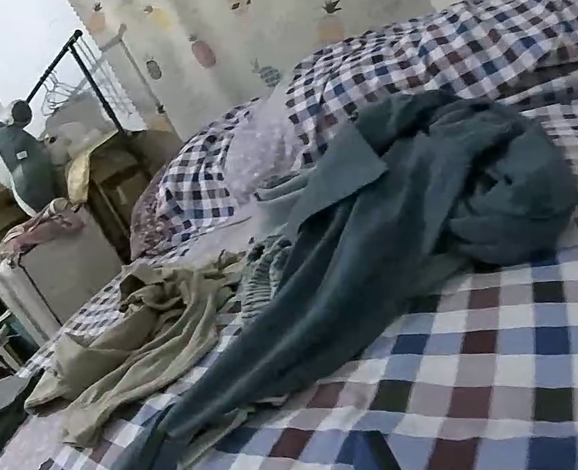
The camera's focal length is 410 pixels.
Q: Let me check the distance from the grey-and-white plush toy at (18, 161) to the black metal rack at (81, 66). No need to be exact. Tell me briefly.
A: I get 47 centimeters.
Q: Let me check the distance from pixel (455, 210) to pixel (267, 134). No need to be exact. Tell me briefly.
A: I get 64 centimeters.
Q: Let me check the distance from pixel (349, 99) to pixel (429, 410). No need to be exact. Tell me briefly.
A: I get 69 centimeters.
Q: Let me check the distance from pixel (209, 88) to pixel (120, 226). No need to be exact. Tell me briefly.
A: I get 64 centimeters.
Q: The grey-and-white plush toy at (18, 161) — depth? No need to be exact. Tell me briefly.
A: Maybe 145 centimeters.
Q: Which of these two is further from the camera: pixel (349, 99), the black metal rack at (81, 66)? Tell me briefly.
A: The black metal rack at (81, 66) is farther.
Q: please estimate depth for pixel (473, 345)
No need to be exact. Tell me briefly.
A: About 24 centimeters.
